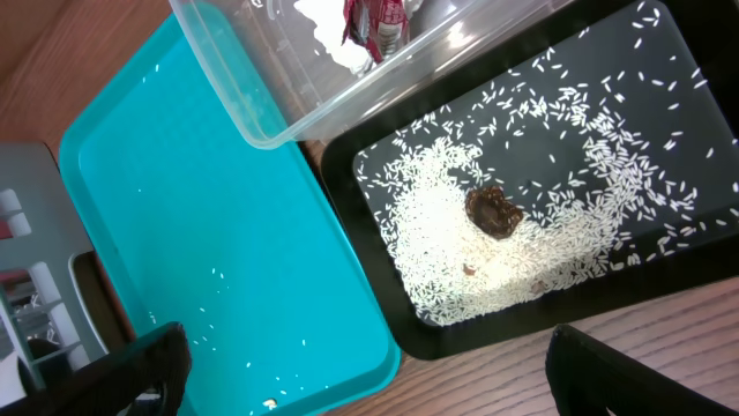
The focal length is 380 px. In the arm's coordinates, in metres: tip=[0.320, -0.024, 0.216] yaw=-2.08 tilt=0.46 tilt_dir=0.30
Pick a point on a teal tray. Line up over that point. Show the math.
Teal tray: pixel (203, 207)
Spot straight below the gripper: (461, 220)
Gap right in the image: about -0.267 m
Gap up in the image: about -0.002 m
Image right, in the arm's axes = (cos(yaw), sin(yaw)) = (cos(-2.08), sin(-2.08)) = (-0.487, -0.873)
Image up, in the arm's axes = (-sin(yaw), cos(yaw)) = (0.873, -0.487)
Move = gap right * image right + gap up * image up = -0.267 * (-0.487, -0.873) + (-0.002) * (0.873, -0.487) = (0.128, 0.234) m
New position = tip + move = (0.320, -0.024) + (0.128, 0.234) = (0.448, 0.210) m
Distance to move = sqrt(0.128^2 + 0.234^2) = 0.267 m
Lined up already (within 0.02 m)? 0.267 >= 0.02, so no
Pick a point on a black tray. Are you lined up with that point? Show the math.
Black tray: pixel (704, 265)
Spot straight below the gripper: (461, 220)
Gap right in the image: about 0.154 m
Gap up in the image: about -0.018 m
Image right, in the arm's axes = (cos(yaw), sin(yaw)) = (cos(-2.08), sin(-2.08)) = (-0.487, -0.873)
Image up, in the arm's axes = (-sin(yaw), cos(yaw)) = (0.873, -0.487)
Move = gap right * image right + gap up * image up = 0.154 * (-0.487, -0.873) + (-0.018) * (0.873, -0.487) = (-0.091, -0.126) m
New position = tip + move = (0.320, -0.024) + (-0.091, -0.126) = (0.229, -0.150) m
Distance to move = sqrt((-0.091)^2 + (-0.126)^2) = 0.155 m
Lined up (within 0.02 m)? 0.155 >= 0.02, so no
